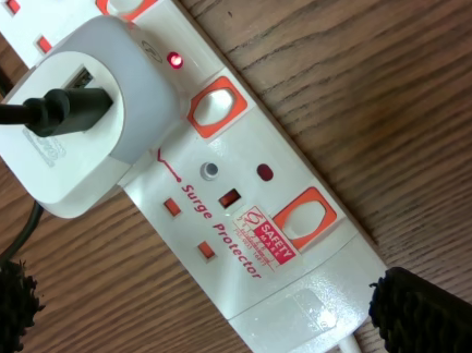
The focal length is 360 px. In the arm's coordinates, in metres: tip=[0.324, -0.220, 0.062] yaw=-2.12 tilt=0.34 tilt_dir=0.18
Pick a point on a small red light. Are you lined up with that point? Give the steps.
Small red light: pixel (174, 58)
Where the gripper would land: (237, 225)
Gap right in the image ≈ -0.026 m
Gap up in the image ≈ 0.063 m
Image right, in the arm's axes = (cos(yaw), sin(yaw)) = (cos(-2.12), sin(-2.12)) = (-0.522, -0.853)
Image up, in the arm's axes = (-sin(yaw), cos(yaw)) = (0.853, -0.522)
Move = gap right × image right + gap up × image up = -0.026 × (-0.522, -0.853) + 0.063 × (0.853, -0.522) = (0.067, -0.011) m
Target = tip + move = (0.324, -0.220) + (0.067, -0.011) = (0.391, -0.231) m
Length of the move = √(0.067² + (-0.011)²) = 0.068 m
Lined up (within 0.02 m)? 0.068 ≥ 0.02, so no
